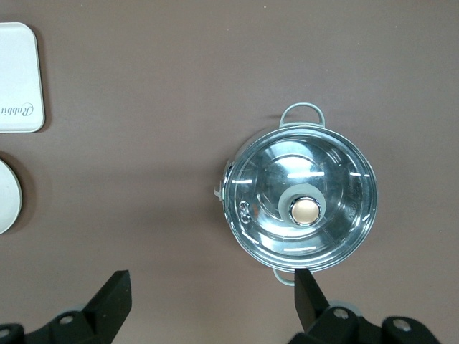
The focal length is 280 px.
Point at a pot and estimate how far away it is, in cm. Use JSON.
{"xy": [297, 193], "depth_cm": 38.9}
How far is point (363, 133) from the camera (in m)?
0.539
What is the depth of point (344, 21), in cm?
51.3
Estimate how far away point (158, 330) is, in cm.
64.0
